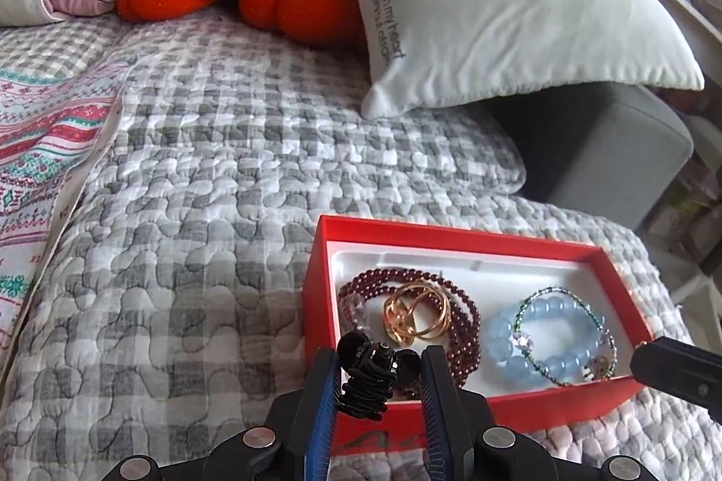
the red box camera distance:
19.3 cm.
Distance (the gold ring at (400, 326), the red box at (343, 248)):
4.7 cm.
